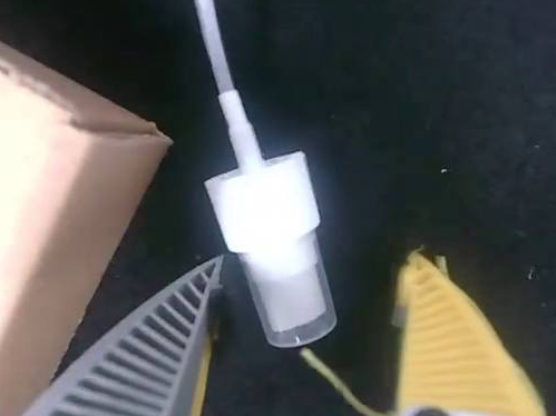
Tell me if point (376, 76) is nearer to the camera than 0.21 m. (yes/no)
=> yes
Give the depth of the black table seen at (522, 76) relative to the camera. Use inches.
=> 5.2 in
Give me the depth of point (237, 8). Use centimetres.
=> 13.4 cm
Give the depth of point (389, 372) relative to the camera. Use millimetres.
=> 138 mm
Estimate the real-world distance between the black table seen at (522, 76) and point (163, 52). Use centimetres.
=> 9.5 cm
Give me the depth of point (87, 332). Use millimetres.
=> 142 mm
